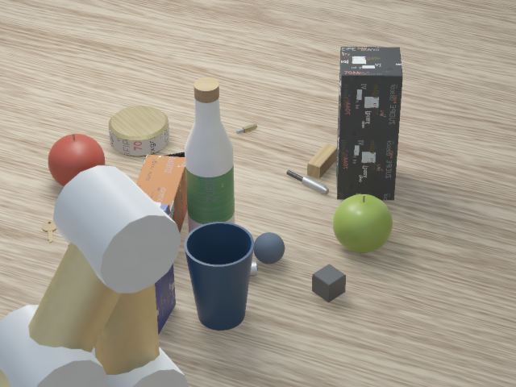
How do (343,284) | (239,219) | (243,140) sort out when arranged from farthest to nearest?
(243,140) > (239,219) > (343,284)

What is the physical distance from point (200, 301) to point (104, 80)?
57.5 cm

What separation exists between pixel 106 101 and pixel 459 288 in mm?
635

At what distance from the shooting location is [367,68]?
1634 mm

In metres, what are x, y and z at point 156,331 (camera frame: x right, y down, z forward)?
(-0.096, 0.131, 1.232)

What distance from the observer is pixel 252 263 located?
1613mm

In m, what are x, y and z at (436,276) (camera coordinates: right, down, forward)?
(0.222, 0.103, 1.619)

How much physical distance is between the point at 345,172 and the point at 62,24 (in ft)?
2.106

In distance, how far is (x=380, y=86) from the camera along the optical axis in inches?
64.24

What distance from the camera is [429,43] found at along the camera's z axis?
206.3 cm

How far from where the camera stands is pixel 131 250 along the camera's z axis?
1124mm

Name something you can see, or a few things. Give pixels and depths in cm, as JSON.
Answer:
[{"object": "box", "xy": [368, 121], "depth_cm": 166.4}, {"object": "key", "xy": [49, 229], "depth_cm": 169.4}]

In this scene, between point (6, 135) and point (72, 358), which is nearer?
point (72, 358)

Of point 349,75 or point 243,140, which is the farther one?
point 243,140

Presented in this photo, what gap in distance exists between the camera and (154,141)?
1.813 metres

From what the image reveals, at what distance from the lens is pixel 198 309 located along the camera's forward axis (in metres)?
1.539

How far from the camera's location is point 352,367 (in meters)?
1.495

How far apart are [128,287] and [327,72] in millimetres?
918
